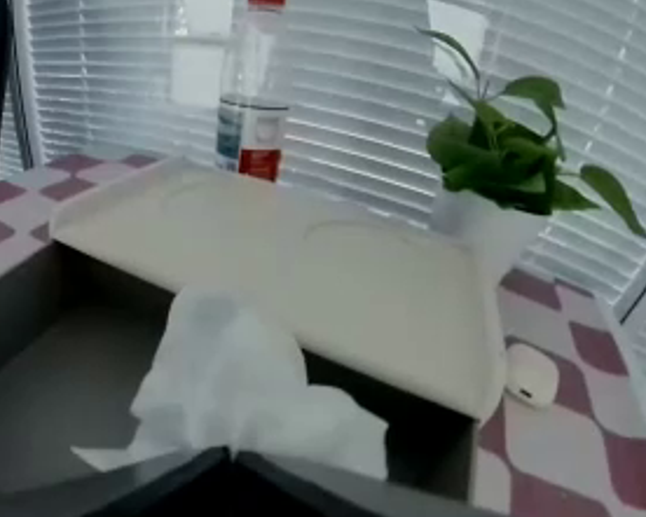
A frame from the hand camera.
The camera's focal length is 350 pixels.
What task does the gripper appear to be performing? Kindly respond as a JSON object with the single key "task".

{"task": "handling a crumpled white tissue or cloth at an open box"}

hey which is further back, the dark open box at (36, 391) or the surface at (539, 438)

The surface at (539, 438) is further away.

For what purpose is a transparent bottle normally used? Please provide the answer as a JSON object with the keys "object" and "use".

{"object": "transparent bottle", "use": "holding liquids"}

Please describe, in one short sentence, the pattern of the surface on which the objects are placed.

The surface has a checkered pattern of pinkish-red and white shapes.

